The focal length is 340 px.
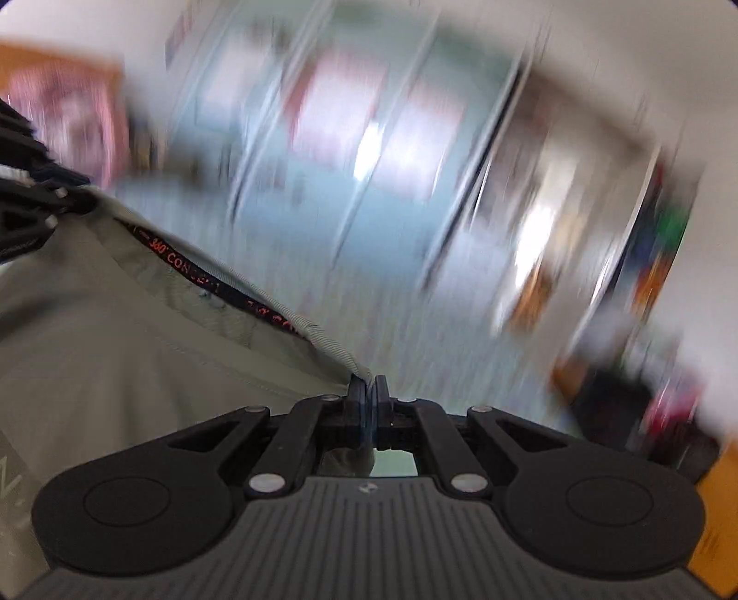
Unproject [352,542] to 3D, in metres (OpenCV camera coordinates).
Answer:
(-0.003, 0.037, 0.044)

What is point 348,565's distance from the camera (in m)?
0.039

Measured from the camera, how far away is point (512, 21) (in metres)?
1.514

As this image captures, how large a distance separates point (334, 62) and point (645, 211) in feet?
7.457

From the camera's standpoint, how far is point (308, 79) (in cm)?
176.7

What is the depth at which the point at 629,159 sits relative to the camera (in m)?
1.910

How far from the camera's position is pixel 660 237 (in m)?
1.647

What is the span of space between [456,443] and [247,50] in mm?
2505

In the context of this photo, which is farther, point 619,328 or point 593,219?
point 593,219

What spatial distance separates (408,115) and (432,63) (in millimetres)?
392

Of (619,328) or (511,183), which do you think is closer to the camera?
(619,328)

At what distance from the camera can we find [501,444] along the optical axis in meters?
0.068

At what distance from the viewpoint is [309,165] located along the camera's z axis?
76.34 inches

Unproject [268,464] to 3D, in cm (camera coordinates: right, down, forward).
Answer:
(-2.1, 3.3, 6.2)

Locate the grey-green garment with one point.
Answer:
(116,351)

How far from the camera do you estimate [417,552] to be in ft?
0.137

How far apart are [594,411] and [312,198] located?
74.11 inches
